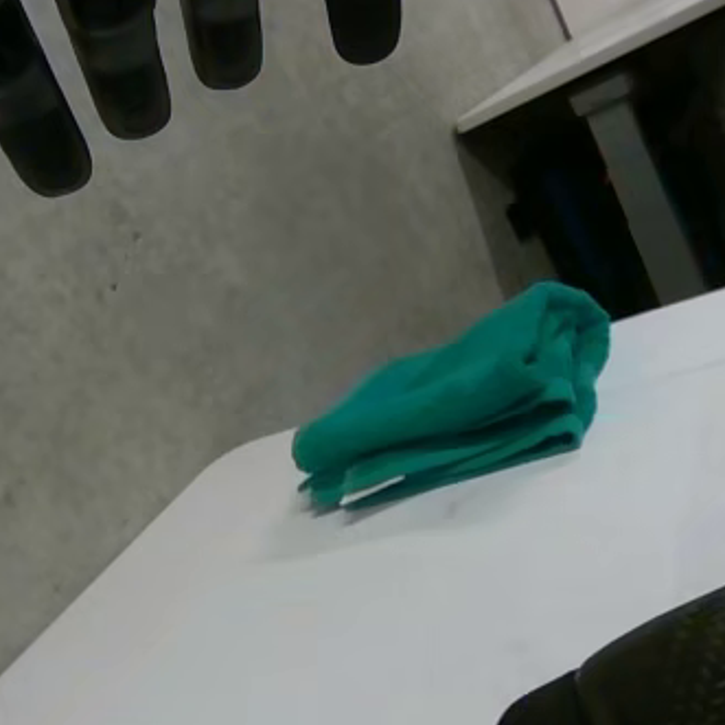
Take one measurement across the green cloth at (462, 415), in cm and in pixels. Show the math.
Actual size ≈ 24.7 cm
Edge pixels: (309, 498), (610, 336)
Size in pixels = √((610 − 309)² + (498 − 336)²) = 342 px
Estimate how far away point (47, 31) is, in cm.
88.8
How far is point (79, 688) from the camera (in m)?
0.578
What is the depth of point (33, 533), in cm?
73.4
